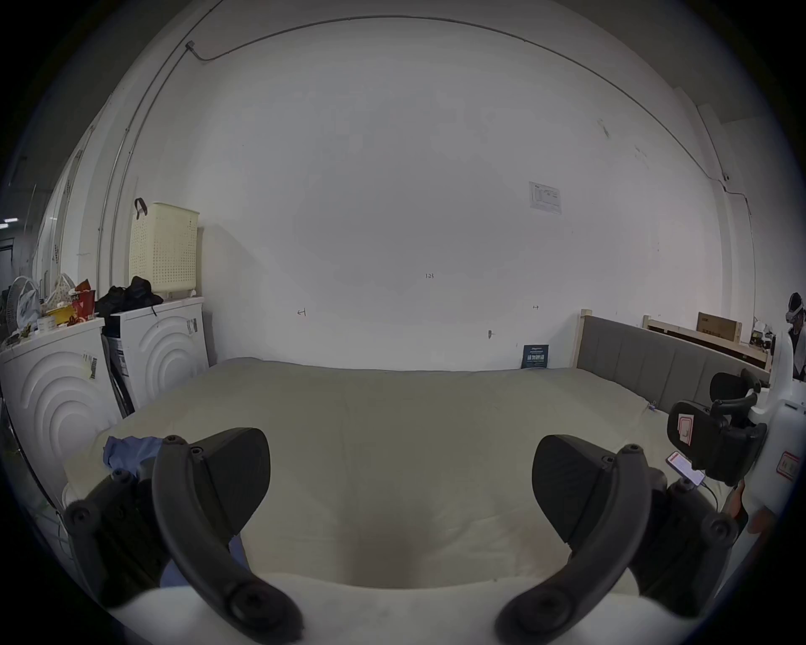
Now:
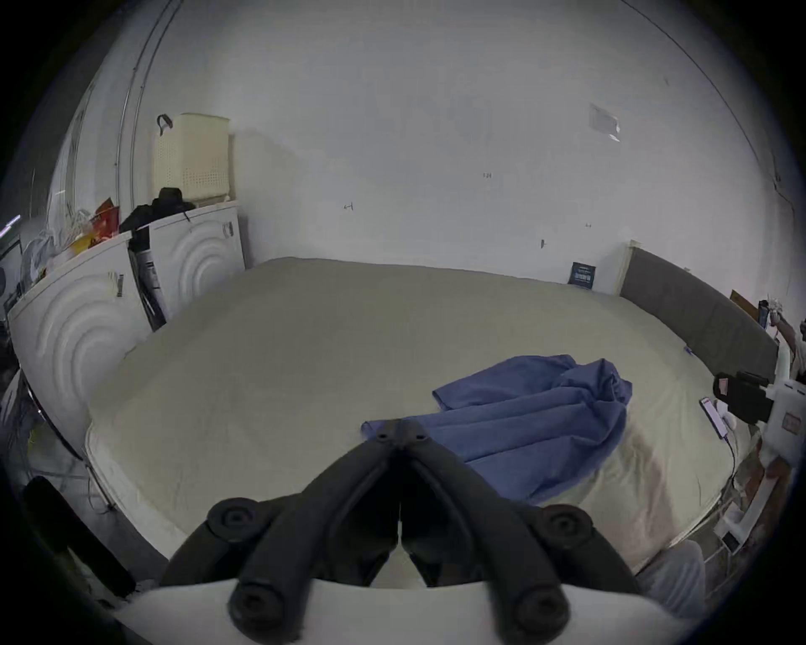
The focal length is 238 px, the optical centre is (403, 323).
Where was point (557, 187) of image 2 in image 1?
[500, 276]
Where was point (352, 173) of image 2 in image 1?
[305, 280]
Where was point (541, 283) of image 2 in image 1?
[491, 374]
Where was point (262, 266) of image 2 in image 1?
[223, 365]
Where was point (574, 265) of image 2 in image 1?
[526, 348]
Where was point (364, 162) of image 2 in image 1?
[315, 269]
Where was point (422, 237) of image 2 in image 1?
[371, 341]
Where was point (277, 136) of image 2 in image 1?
[239, 236]
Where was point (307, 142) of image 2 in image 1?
[265, 246]
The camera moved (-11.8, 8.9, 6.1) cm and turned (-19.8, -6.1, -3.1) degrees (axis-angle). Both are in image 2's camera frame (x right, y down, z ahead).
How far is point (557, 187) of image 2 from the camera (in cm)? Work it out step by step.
Match in image 1: (500, 276)
Lens distortion: too large to triangulate
Depth ~ 88.2 cm
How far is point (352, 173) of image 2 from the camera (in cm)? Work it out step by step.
Match in image 1: (305, 280)
Lens distortion: too large to triangulate
Depth ~ 95.7 cm
